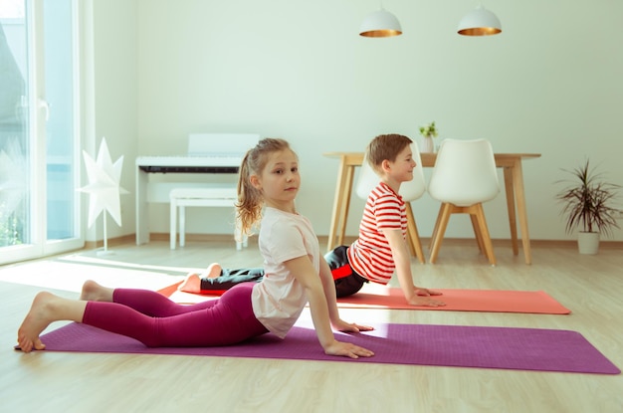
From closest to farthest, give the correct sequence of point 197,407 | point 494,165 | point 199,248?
point 197,407 < point 494,165 < point 199,248

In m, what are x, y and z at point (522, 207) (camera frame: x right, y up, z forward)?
(1.35, -0.01, 4.48)

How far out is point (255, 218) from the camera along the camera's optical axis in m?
2.08

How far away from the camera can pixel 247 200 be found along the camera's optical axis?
2076 millimetres

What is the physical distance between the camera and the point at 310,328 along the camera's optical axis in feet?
7.58

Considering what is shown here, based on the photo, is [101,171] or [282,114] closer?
[101,171]

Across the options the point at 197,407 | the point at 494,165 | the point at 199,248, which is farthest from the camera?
the point at 199,248

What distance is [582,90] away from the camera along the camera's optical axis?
18.3ft

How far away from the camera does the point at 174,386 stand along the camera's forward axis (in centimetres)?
164

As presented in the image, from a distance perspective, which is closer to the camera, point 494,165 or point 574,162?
point 494,165

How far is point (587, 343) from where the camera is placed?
2125 mm

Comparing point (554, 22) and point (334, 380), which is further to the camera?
point (554, 22)

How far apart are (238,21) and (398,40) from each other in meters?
1.36

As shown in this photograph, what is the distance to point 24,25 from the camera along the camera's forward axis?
14.3ft

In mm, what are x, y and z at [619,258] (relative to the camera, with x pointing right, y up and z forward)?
(2150, -361, 4891)

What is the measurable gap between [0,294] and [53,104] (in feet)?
6.91

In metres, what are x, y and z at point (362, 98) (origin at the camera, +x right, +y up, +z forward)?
(0.42, 0.90, 5.79)

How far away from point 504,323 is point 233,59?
4.08 metres

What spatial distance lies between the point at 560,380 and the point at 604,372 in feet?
0.50

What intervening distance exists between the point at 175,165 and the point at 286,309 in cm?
364

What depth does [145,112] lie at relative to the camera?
604 centimetres

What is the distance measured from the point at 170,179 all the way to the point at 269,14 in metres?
1.63

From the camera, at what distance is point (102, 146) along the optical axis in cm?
470
